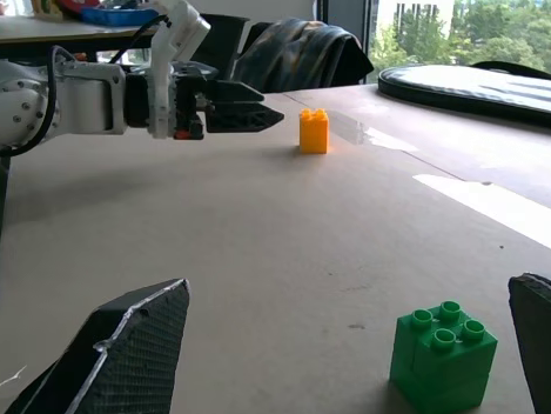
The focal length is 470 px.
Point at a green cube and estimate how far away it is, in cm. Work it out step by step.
Location: (444, 351)
Edges: (392, 354), (490, 368)
Size in the image = sqrt((490 - 392)^2 + (368 - 354)^2) = 99 px
Physical size: about 4.3 cm
Distance = focal length * physical size / size in the image = 470 * 4.3 / 99 = 20.4 cm
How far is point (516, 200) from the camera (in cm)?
41.1
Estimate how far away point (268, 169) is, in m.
0.468
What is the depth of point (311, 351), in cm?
24.2
